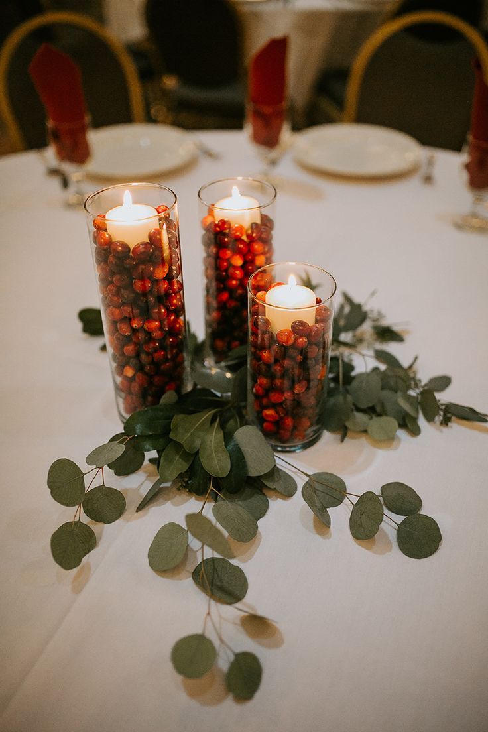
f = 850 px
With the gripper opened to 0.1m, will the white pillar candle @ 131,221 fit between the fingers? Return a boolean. True
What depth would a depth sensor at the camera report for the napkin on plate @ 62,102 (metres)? It's roughly 1.40m from the lens.
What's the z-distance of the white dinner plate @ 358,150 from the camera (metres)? I'd estimate 1.62m.
